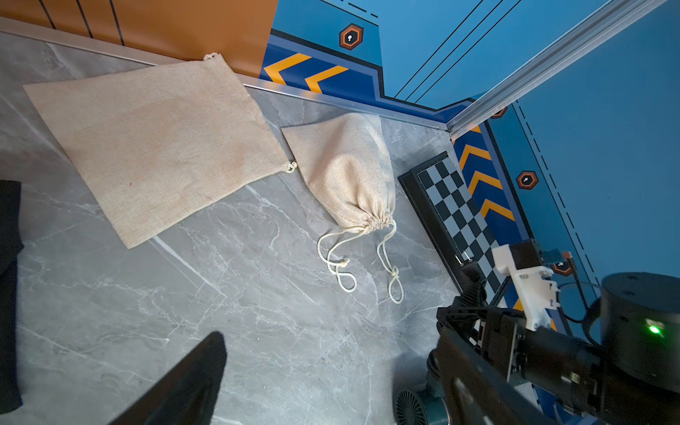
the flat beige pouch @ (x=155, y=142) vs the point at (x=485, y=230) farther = point at (x=485, y=230)
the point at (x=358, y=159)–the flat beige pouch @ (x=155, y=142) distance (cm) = 28.2
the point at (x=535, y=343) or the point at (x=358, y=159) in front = point at (x=535, y=343)
